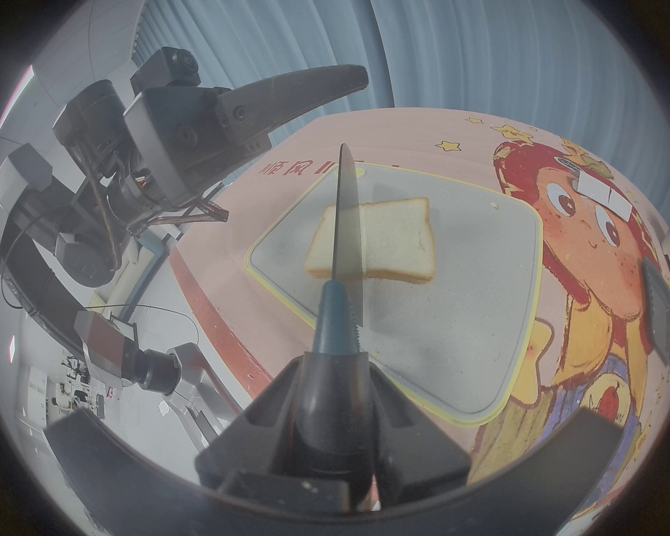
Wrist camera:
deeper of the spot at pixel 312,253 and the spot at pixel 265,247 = The spot at pixel 265,247.
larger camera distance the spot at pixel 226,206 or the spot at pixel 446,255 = The spot at pixel 226,206.
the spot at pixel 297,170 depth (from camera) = 27.9 cm.
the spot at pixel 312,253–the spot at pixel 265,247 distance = 7.2 cm.
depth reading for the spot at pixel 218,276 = 19.6 cm.
